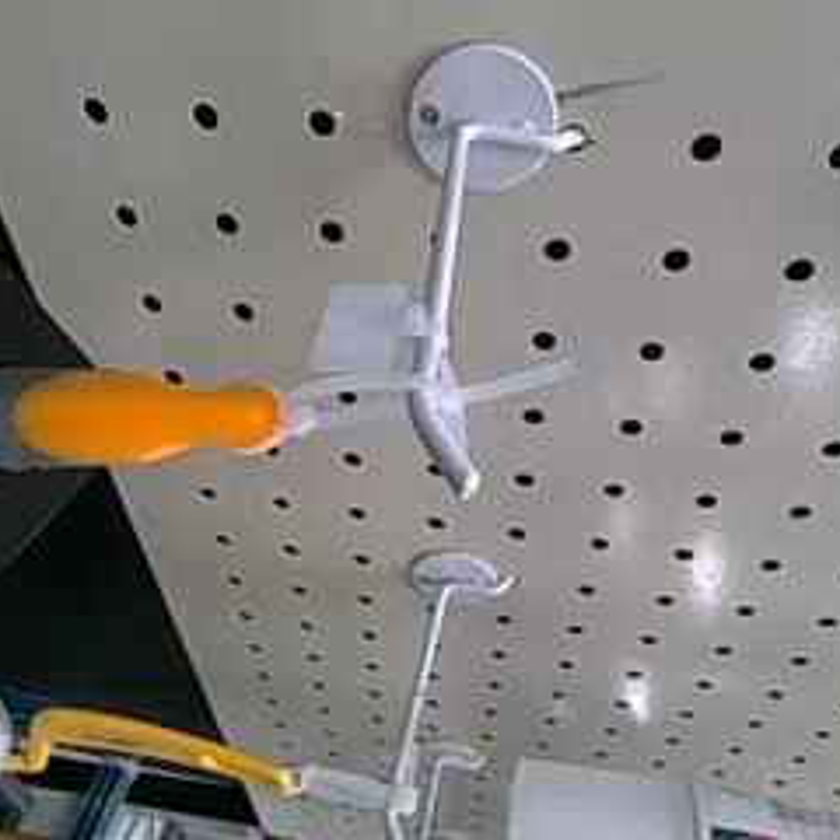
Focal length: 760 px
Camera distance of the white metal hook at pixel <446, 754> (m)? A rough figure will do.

0.41 m.

